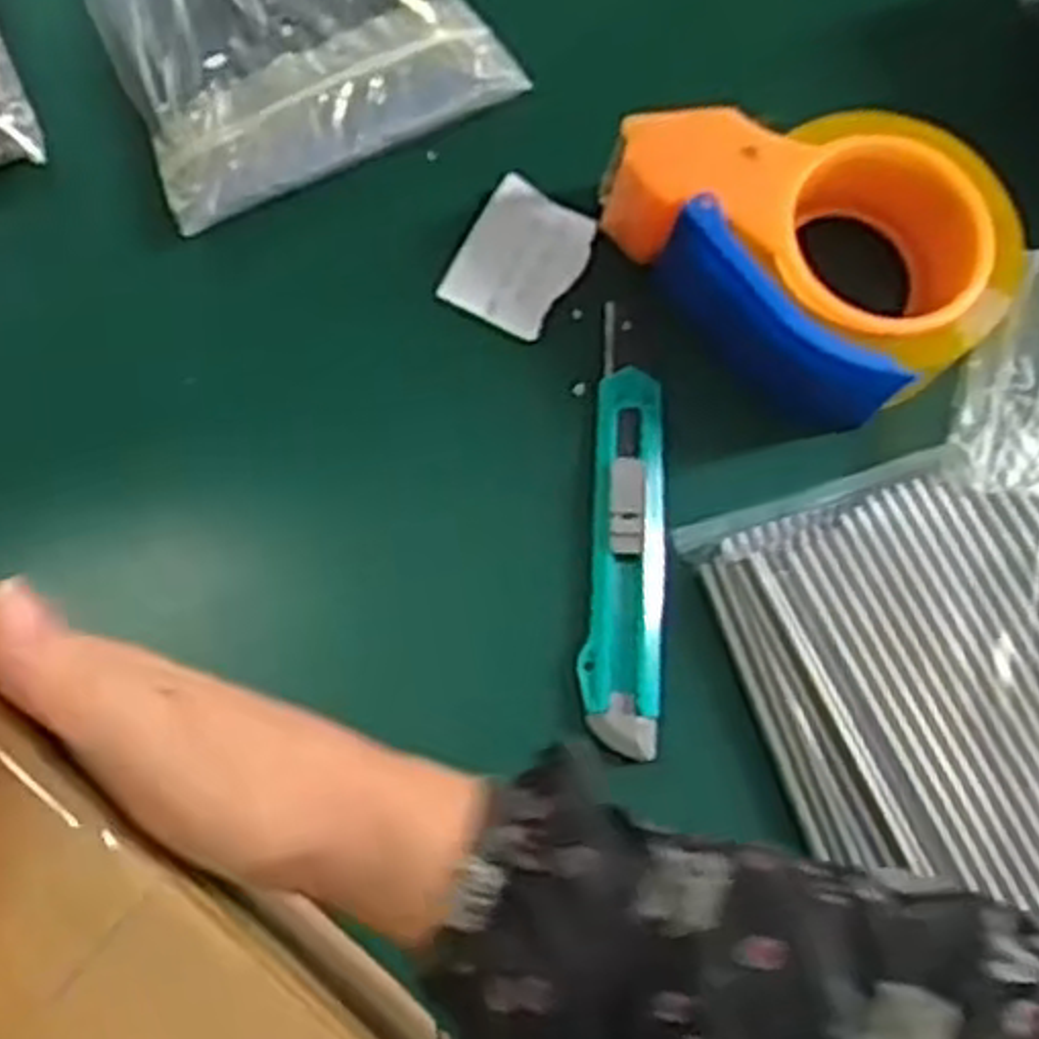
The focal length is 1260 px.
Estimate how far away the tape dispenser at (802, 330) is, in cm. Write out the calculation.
Opposite edges: (599, 224), (1023, 224)
Actual size ≈ 15.9 cm
Size in the image = 1023 - 599 = 424 px
Distance = focal length × actual size / size in the image = 1260 × 15.9 / 424 = 47.2 cm
